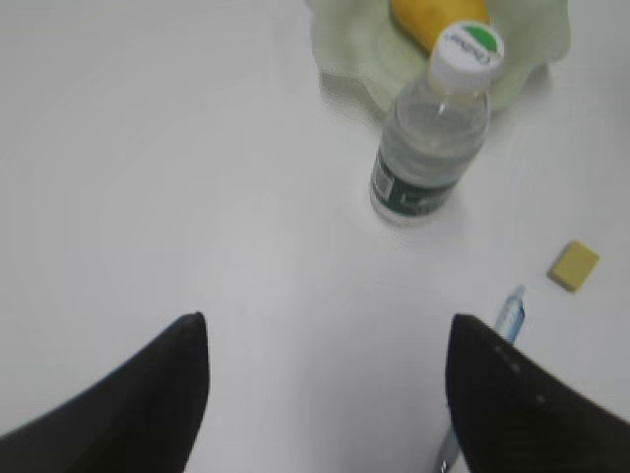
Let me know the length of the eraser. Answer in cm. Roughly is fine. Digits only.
3

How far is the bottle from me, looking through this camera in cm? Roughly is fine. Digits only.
27

